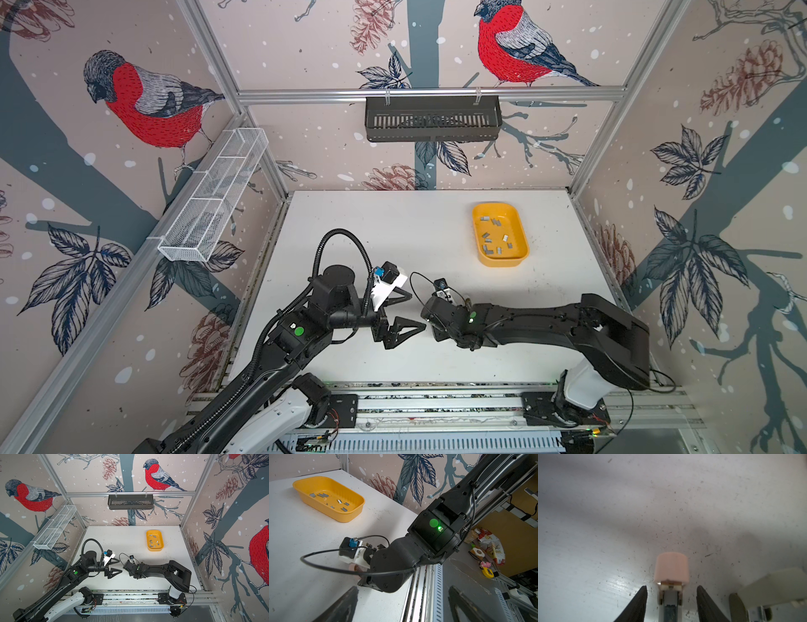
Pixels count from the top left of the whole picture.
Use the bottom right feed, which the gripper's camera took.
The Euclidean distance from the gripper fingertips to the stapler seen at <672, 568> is 0.05m.
